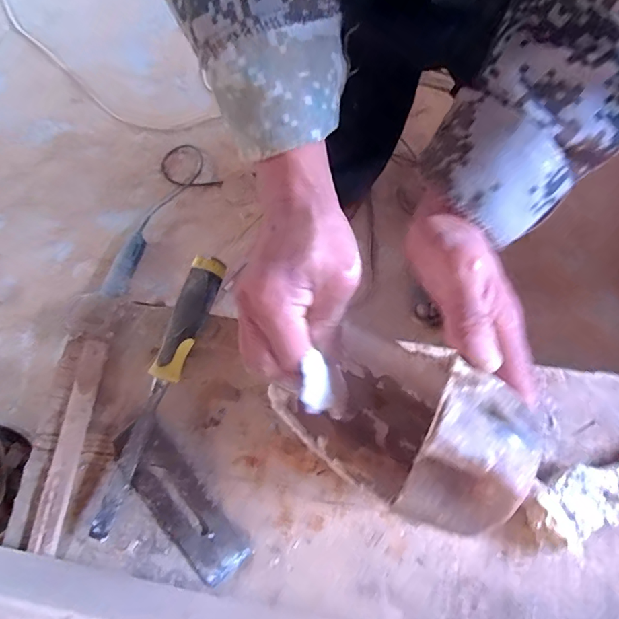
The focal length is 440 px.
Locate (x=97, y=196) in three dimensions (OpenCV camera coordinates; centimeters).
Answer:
(-60.5, -32.4, 126.9)

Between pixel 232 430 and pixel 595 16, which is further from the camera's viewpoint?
pixel 232 430

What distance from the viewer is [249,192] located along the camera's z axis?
4.020 feet

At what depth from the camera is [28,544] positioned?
0.386 metres

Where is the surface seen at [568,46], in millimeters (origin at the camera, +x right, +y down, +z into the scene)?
(143, -145, 245)

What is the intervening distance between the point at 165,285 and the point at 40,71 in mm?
882

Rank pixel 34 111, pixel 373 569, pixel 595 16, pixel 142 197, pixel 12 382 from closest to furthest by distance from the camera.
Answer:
pixel 595 16 → pixel 373 569 → pixel 12 382 → pixel 142 197 → pixel 34 111

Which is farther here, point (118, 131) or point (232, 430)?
point (118, 131)

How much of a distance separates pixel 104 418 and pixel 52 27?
4.861ft

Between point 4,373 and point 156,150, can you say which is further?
point 156,150

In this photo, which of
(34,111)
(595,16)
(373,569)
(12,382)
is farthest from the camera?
(34,111)

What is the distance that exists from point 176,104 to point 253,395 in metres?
1.202

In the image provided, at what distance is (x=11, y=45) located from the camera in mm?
1413

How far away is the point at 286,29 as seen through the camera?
27.6 centimetres

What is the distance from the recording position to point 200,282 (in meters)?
0.419

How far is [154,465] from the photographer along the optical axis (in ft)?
1.320

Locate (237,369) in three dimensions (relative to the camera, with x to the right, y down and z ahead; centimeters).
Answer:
(-6.8, 5.7, 41.8)

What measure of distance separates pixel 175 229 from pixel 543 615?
112.1cm

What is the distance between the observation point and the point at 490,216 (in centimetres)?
28.1

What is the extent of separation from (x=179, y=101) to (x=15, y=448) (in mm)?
1038

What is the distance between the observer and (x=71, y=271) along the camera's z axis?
1204mm

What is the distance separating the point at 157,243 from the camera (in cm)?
119.5

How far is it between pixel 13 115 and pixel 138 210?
1.869ft
